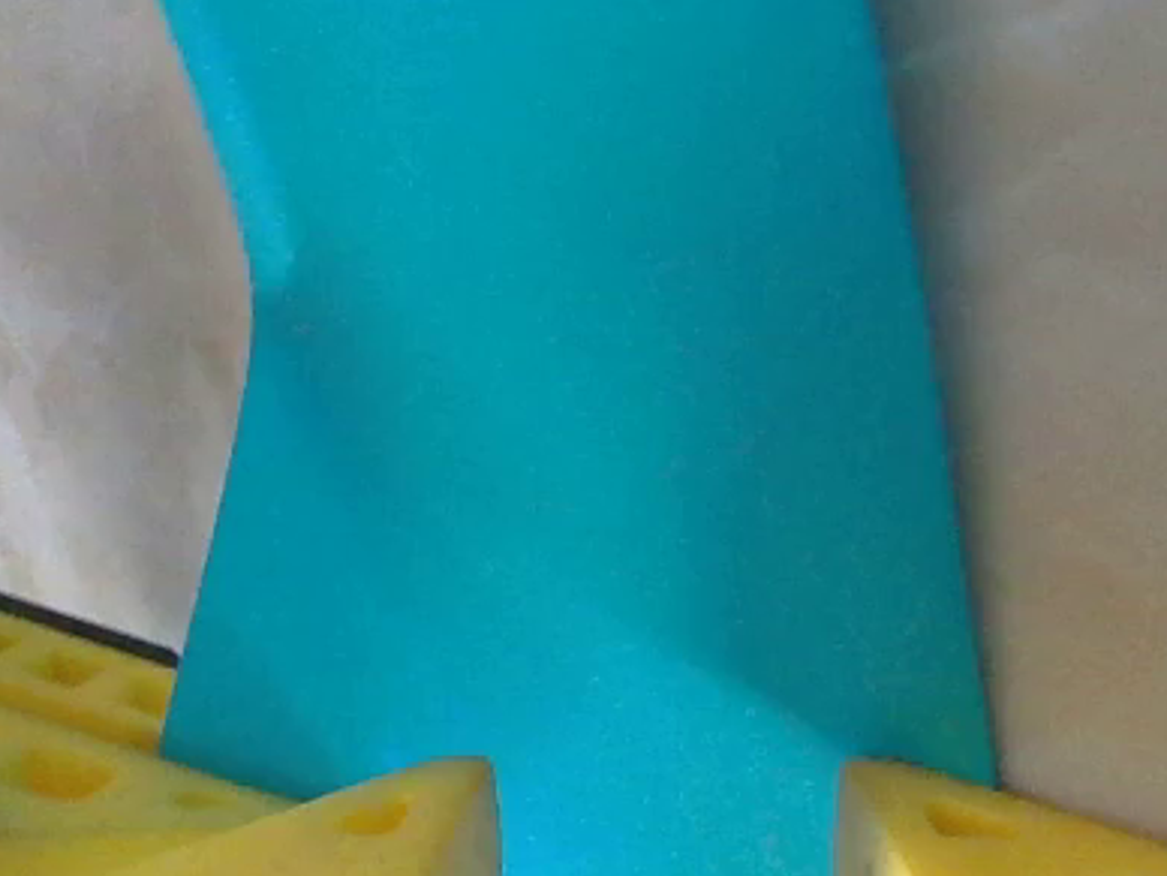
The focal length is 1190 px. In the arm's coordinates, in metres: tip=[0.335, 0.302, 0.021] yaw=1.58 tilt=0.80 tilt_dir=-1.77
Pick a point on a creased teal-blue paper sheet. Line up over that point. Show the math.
Creased teal-blue paper sheet: at (588, 501)
Where the gripper would land: (750, 771)
Error right in the image ≈ -0.018 m
Error up in the image ≈ 0.020 m
Image right, in the arm's axes = (cos(yaw), sin(yaw)) = (cos(1.58), sin(1.58)) = (-0.009, 1.000)
Image up, in the arm's axes = (-sin(yaw), cos(yaw)) = (-1.000, -0.009)
Move = error right × image right + error up × image up = -0.018 × (-0.009, 1.000) + 0.020 × (-1.000, -0.009) = (-0.020, -0.018) m
New position = tip + move = (0.335, 0.302) + (-0.020, -0.018) = (0.315, 0.284) m
Distance to move = √((-0.020)² + (-0.018)²) = 0.027 m
Already lined up (within 0.02 m)? 0.027 ≥ 0.02, so no
